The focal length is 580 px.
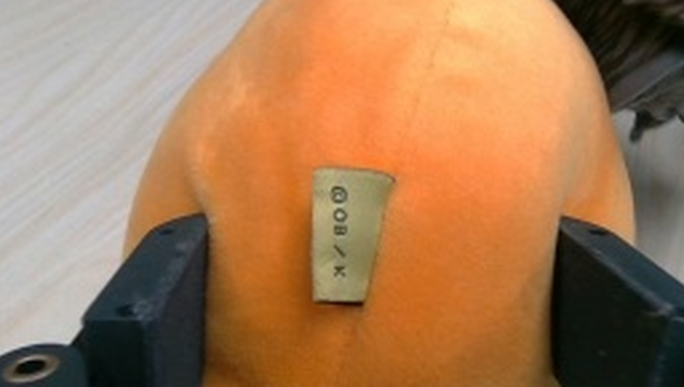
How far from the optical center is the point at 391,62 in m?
0.085

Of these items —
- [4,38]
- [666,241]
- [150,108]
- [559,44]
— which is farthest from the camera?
[4,38]

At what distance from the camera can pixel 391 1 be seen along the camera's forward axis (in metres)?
0.089

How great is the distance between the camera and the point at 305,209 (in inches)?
3.29

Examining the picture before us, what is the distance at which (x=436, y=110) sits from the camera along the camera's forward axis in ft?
0.273

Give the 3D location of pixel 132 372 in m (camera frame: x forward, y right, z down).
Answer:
(0.065, -0.024, 0.020)

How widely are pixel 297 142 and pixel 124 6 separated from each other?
0.338 metres

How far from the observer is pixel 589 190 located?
102 mm

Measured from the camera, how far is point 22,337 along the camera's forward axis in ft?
0.603

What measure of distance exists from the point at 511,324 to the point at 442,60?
0.039m

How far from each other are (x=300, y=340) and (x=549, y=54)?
0.194 feet

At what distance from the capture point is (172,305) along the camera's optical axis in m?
0.071

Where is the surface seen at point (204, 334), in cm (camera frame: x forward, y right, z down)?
(8.8, -2.1, 2.2)

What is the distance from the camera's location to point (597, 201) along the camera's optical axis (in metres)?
0.104

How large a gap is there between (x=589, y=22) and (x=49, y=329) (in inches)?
7.29

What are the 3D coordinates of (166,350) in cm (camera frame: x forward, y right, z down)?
(6.9, -2.1, 1.9)

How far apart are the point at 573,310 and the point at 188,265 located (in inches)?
2.19

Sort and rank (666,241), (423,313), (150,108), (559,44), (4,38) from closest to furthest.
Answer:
1. (423,313)
2. (559,44)
3. (666,241)
4. (150,108)
5. (4,38)

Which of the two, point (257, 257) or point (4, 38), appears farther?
point (4, 38)

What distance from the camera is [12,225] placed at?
0.222 m

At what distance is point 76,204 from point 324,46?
0.596ft

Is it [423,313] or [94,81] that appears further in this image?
[94,81]
